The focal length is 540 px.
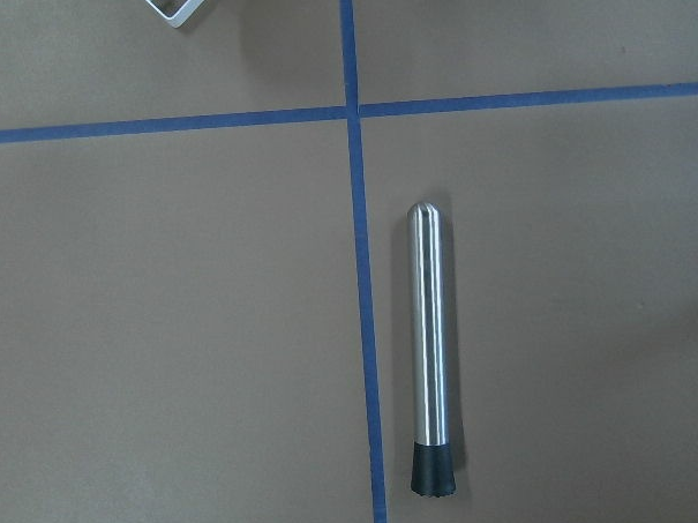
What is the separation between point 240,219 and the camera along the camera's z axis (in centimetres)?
40.5

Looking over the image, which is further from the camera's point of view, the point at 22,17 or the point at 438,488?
the point at 22,17

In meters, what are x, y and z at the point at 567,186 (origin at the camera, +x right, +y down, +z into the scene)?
(0.163, -0.056, 0.402)

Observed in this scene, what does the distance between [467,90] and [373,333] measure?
19.5 centimetres

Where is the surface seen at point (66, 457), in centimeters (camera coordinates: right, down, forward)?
(-21.6, 15.0, 40.8)

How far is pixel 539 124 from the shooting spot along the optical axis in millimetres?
402

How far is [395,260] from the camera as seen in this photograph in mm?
404

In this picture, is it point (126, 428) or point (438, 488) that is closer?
point (438, 488)

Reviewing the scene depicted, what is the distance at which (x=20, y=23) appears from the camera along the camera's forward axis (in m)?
0.405

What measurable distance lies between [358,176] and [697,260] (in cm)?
26.2

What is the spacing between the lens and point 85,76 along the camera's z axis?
1.329 ft

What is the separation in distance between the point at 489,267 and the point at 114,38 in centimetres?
33.1

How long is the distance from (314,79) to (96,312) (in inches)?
9.50

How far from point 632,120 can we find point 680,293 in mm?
135

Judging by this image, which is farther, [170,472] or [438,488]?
[170,472]

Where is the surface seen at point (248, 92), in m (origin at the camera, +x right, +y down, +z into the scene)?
(-0.075, -0.127, 0.404)

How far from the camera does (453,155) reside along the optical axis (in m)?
0.403

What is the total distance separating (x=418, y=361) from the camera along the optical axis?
390mm

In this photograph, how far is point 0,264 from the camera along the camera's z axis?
407 millimetres

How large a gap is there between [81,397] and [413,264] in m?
0.271

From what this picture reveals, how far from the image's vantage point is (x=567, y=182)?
0.402 meters
